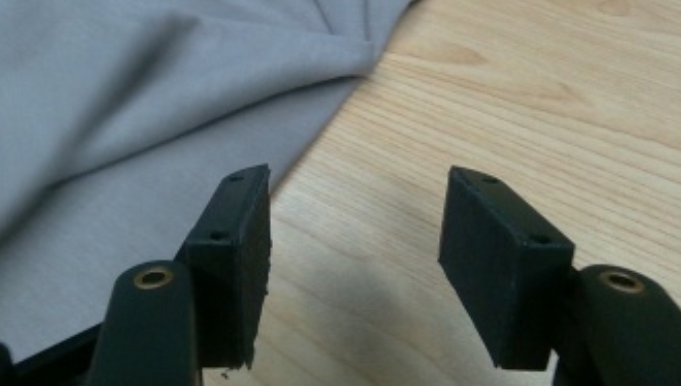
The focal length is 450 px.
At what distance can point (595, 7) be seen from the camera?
19.2 centimetres

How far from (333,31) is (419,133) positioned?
58 mm

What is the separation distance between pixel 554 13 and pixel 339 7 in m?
0.09

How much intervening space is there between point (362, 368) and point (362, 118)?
0.270 ft

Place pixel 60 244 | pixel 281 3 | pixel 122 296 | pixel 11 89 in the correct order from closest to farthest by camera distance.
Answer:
1. pixel 122 296
2. pixel 60 244
3. pixel 11 89
4. pixel 281 3

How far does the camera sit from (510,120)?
0.16 m

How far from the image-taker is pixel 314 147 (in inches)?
5.93

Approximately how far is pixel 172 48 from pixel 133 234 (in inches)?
3.15

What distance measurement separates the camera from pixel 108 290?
0.12 meters

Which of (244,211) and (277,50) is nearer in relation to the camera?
(244,211)

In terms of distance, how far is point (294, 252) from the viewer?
0.13 m

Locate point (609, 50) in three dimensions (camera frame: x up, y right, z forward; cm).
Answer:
(5.6, 10.5, 17.9)

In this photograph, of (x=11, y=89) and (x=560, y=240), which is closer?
(x=560, y=240)

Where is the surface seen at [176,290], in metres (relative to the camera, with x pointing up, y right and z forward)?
(-0.014, -0.023, 0.063)

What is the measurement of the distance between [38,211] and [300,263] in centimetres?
8.3

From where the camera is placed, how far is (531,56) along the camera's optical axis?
0.577 feet

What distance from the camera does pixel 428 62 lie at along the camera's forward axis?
172 millimetres

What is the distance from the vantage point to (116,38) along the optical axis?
172 mm

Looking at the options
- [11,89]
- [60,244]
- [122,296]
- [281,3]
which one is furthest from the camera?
[281,3]

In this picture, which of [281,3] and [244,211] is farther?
[281,3]

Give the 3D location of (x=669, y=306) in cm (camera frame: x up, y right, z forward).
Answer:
(-1.6, 4.6, 6.6)

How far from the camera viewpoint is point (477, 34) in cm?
18.2

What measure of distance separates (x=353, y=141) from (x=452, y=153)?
0.109 feet
